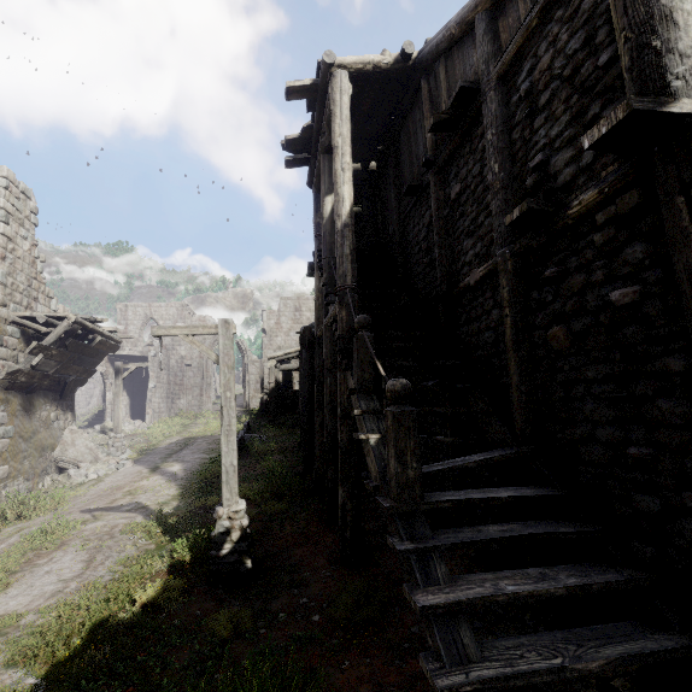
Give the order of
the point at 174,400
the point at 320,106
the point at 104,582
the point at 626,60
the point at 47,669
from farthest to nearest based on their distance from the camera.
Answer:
1. the point at 174,400
2. the point at 320,106
3. the point at 104,582
4. the point at 47,669
5. the point at 626,60

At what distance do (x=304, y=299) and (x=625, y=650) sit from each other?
123ft

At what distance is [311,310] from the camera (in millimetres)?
39346

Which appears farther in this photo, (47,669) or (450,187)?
(450,187)

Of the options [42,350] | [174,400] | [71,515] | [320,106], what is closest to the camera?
[320,106]

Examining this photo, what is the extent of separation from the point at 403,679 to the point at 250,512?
6768 mm

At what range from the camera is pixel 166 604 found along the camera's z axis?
6.08m

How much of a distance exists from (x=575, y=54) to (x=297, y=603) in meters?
8.30

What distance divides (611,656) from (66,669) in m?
5.94

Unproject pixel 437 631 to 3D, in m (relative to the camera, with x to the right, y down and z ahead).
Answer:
(0.75, 2.35, 3.18)

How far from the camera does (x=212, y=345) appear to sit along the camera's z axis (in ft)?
122

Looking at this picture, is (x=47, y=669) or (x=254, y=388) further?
(x=254, y=388)

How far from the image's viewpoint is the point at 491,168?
5.94 m

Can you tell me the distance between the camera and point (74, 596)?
20.3ft

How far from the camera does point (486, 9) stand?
628 centimetres

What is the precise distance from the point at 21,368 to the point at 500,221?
49.1ft

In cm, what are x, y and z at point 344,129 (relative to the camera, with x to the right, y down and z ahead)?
(-4, -471, 842)

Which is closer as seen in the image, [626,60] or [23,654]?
[626,60]

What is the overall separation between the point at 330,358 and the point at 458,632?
714cm

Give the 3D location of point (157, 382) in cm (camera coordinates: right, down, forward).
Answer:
(-1564, 304, 3189)

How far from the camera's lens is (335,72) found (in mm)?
8677

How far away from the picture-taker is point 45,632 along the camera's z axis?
5.37 metres

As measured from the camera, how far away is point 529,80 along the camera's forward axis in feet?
17.4
